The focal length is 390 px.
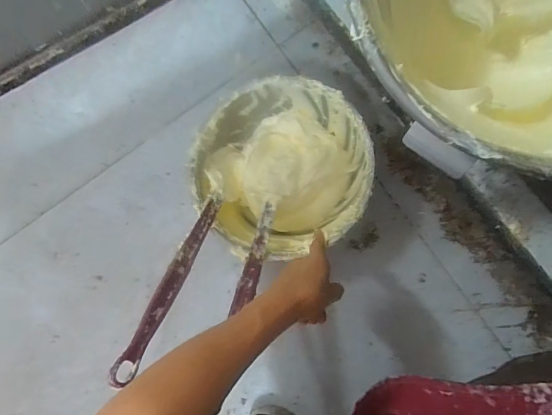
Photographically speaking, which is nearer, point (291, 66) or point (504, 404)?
point (504, 404)

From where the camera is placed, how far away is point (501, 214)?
47.1 centimetres

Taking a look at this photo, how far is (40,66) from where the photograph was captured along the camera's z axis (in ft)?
1.972

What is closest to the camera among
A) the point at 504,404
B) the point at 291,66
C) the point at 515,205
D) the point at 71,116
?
the point at 504,404

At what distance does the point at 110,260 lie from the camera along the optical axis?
721 mm

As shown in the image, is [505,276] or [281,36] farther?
[281,36]

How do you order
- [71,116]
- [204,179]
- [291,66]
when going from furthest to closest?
[71,116] → [291,66] → [204,179]

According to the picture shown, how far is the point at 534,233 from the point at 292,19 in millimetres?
531

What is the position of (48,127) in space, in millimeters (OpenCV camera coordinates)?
(-444, -157, 767)

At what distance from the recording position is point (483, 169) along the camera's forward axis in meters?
0.474

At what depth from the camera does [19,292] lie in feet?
2.405

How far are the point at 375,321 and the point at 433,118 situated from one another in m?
0.431

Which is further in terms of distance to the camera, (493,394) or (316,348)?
(316,348)

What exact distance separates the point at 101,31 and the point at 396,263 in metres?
0.576

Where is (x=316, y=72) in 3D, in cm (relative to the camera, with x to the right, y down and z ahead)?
(7.0, -23.5, 68.2)

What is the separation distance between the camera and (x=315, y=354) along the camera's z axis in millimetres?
632

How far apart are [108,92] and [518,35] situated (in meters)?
0.675

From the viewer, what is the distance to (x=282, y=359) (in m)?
0.644

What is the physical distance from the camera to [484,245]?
62.8 centimetres

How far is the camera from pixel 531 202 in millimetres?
459

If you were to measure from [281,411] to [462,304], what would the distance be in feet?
1.107

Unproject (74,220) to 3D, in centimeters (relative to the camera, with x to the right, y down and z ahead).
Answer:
(-37.5, 2.4, 73.1)

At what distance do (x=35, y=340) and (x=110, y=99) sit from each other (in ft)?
1.539
